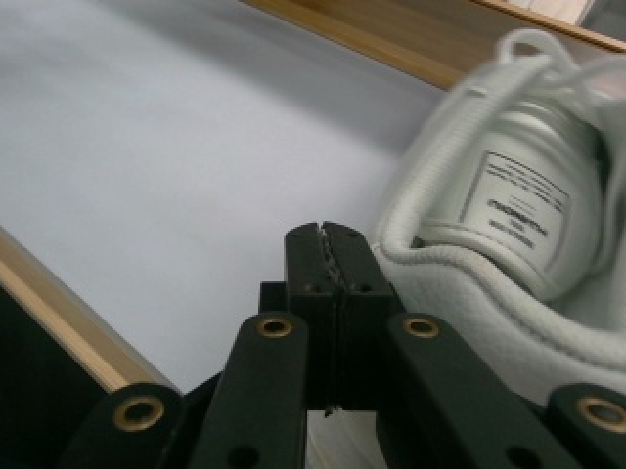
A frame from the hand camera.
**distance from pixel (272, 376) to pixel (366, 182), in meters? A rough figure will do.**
The distance from pixel (272, 376) to pixel (366, 182) is 0.21 m.

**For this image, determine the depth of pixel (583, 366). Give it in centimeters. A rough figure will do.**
In camera coordinates, pixel (583, 366) has a depth of 9 cm.

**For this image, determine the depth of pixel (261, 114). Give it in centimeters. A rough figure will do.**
The range from the camera to pixel (261, 114) is 29 cm.

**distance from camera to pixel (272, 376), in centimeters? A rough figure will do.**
Looking through the camera, pixel (272, 376) is about 6 cm away.

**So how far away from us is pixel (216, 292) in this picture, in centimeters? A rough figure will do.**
Pixel (216, 292) is at a depth of 19 cm.

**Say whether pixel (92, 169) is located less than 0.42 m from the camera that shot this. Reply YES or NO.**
YES

